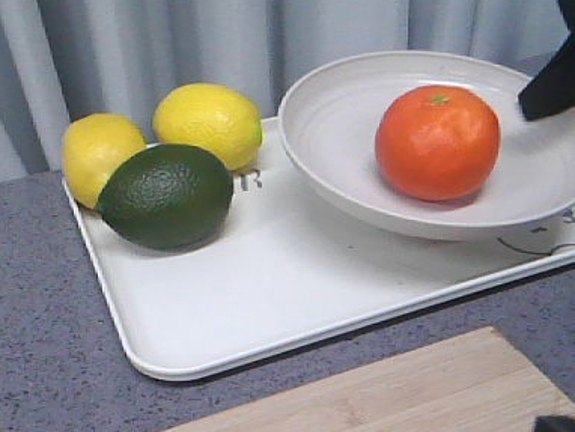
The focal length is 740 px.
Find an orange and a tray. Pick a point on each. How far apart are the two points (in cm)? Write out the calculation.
Orange: pixel (437, 136), depth ≈ 43.2 cm
Tray: pixel (297, 274), depth ≈ 45.5 cm
Offset across the image ≈ 11.3 cm
Depth offset = 45.5 - 43.2 = 2.3 cm
Distance = √(offset across the image² + depth offset²) = √(11.3² + 2.3²) = 11.5 cm
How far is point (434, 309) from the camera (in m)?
0.430
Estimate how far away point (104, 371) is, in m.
0.400
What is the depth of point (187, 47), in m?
0.623
